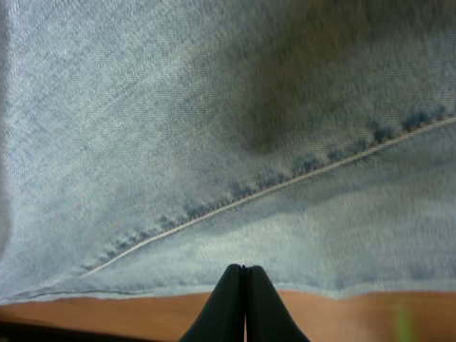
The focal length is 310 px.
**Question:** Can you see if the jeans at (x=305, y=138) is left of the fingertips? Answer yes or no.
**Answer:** no

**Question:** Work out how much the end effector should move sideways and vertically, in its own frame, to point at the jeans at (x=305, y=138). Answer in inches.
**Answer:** 0.9 right, then 1.3 up

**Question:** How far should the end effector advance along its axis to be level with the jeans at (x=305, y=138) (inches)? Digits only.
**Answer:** 1.5

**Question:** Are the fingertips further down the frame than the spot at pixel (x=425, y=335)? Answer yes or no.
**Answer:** no

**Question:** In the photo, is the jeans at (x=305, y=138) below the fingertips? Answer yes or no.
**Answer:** no

